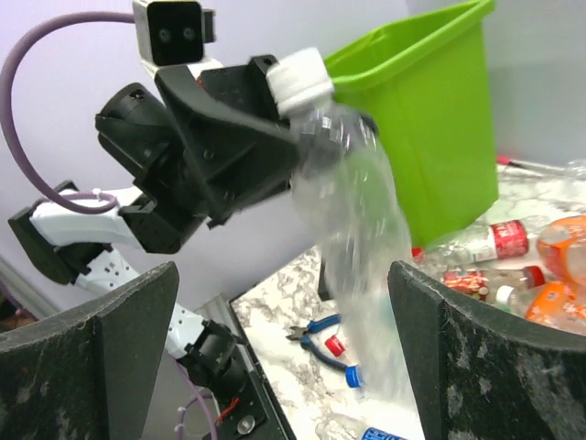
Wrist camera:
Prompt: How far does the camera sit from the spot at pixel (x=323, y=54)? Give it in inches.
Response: around 31.7 in

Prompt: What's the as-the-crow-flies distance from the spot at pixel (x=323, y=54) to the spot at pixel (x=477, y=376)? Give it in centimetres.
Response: around 83.7 cm

